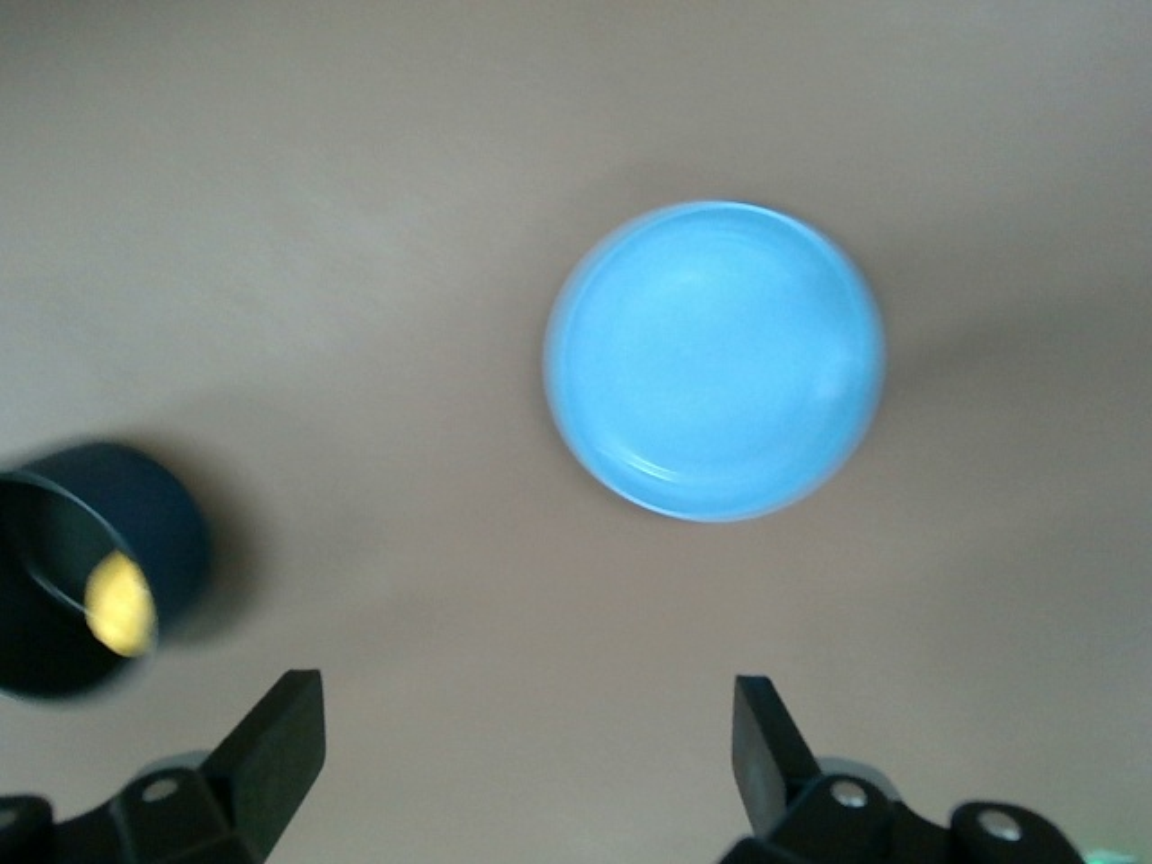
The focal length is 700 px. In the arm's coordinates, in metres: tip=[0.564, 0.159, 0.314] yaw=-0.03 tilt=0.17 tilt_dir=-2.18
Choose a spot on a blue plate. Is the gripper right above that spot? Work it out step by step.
Blue plate: pixel (713, 346)
Where the gripper would land: (601, 408)
Offset right in the image ≈ 0.071 m
Offset up in the image ≈ 0.040 m
Image right, in the arm's axes = (cos(yaw), sin(yaw)) = (cos(-0.03), sin(-0.03)) = (1.000, -0.030)
Image up, in the arm's axes = (-sin(yaw), cos(yaw)) = (0.030, 1.000)
Move = offset right * image right + offset up * image up = 0.071 * (1.000, -0.030) + 0.040 * (0.030, 1.000) = (0.072, 0.038) m
Target = tip + move = (0.564, 0.159) + (0.072, 0.038) = (0.636, 0.197) m
Distance to move = sqrt(0.072^2 + 0.038^2) = 0.081 m
Lined up (within 0.02 m)? 0.081 >= 0.02, so no
